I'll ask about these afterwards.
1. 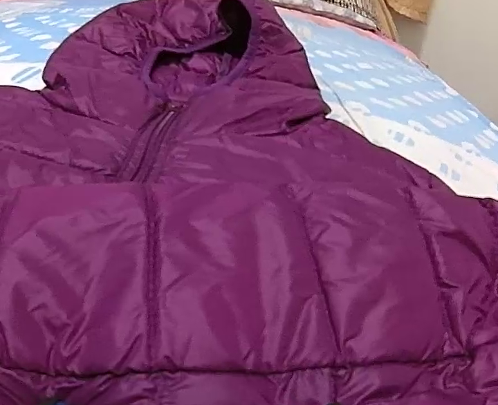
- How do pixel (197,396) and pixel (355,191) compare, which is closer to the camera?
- Pixel (197,396)
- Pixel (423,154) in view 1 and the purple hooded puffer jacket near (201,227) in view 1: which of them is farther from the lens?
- Pixel (423,154) in view 1
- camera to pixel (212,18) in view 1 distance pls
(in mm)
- Approximately 381 mm
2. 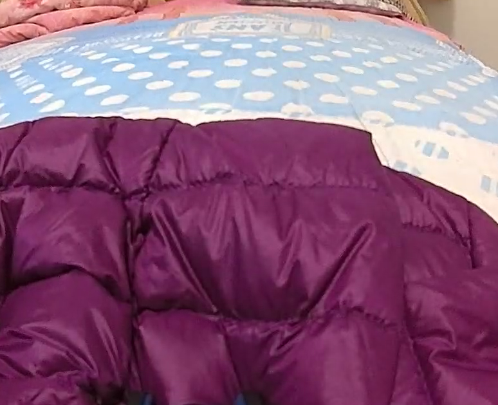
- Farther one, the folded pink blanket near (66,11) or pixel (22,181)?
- The folded pink blanket near (66,11)
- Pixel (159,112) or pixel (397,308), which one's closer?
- Pixel (397,308)
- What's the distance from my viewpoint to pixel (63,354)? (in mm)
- Approximately 101 mm
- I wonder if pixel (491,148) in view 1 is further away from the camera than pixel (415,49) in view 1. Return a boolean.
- False
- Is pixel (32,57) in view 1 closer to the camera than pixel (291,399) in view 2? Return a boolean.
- False
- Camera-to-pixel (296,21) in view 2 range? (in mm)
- Approximately 817 mm
